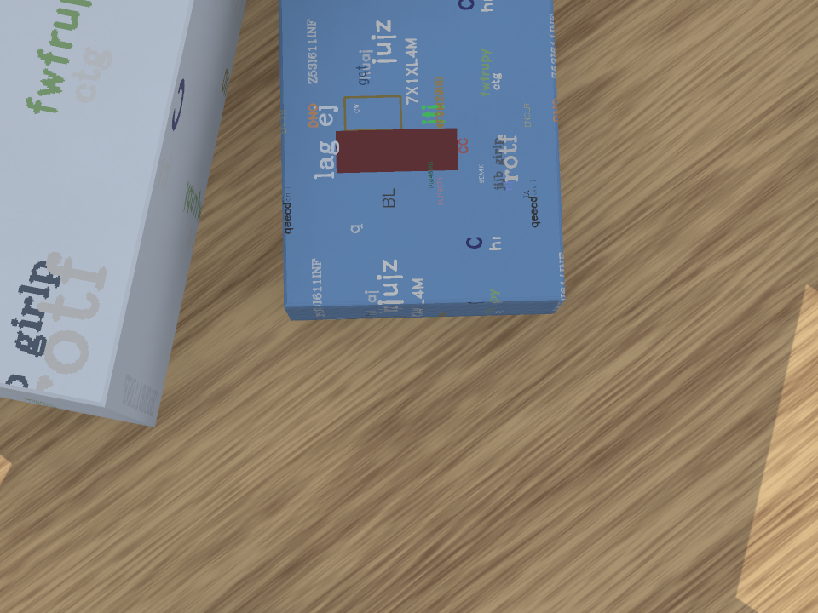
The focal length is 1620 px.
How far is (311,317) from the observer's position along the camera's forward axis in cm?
39.6

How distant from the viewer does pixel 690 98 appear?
41.0 centimetres

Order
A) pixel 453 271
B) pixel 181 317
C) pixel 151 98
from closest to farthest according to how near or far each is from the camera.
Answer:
pixel 151 98, pixel 453 271, pixel 181 317

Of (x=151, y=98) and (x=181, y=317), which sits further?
(x=181, y=317)

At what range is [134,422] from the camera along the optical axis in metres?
0.392

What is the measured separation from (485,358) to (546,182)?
49 mm

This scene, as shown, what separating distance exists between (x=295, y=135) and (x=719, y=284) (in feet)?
0.369

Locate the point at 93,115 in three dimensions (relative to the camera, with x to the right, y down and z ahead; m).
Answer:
(-0.065, -0.040, 0.335)

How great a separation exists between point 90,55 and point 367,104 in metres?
0.072

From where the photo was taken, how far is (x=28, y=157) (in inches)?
13.13

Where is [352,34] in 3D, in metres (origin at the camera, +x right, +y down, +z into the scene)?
(-0.013, -0.065, 0.383)

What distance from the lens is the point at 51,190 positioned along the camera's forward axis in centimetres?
33.3

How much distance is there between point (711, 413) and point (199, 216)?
0.447ft

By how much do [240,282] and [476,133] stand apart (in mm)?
71

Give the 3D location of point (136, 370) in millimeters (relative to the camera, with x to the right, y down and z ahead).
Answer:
(-60, 14, 357)

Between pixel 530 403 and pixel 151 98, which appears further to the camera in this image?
pixel 530 403

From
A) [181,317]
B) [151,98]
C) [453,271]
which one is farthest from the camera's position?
[181,317]

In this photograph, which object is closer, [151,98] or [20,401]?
[151,98]

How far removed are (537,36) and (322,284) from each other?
78mm

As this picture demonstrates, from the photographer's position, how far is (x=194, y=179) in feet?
1.262

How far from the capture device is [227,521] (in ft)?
1.296

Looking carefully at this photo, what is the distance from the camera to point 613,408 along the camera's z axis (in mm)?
400

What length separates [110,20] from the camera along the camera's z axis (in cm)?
33.8
